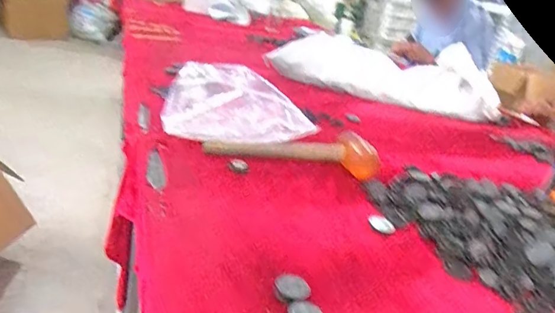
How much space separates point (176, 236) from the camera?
0.805 metres

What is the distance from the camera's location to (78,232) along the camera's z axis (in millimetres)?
1722

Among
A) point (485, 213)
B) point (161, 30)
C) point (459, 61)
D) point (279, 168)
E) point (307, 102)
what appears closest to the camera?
point (485, 213)

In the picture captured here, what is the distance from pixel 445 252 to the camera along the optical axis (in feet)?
1.939

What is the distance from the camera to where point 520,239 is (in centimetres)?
62.5

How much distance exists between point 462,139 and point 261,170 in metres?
0.615

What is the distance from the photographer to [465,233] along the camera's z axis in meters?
0.625

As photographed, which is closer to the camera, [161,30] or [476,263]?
[476,263]

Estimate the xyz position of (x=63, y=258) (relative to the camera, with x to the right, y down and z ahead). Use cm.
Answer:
(-78.6, 37.3, 167.2)

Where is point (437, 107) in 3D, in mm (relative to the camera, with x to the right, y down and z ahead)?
(489, -151, 1389)

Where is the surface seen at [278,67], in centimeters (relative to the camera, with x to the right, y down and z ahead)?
(0.5, -27.0, 138.9)

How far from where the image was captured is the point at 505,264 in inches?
22.67

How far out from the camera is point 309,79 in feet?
4.613

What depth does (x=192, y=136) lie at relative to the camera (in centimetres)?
71.6

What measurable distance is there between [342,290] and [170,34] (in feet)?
4.948

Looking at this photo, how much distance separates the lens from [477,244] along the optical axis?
604 millimetres

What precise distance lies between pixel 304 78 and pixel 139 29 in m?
0.741

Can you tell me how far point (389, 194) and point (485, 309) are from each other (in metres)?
0.243

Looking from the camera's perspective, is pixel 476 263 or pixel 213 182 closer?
pixel 476 263

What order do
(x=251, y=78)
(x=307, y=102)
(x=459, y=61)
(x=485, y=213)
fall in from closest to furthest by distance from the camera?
(x=485, y=213) < (x=251, y=78) < (x=307, y=102) < (x=459, y=61)

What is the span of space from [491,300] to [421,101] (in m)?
0.986

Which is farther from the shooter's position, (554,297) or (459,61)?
(459,61)

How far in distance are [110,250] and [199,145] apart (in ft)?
0.945
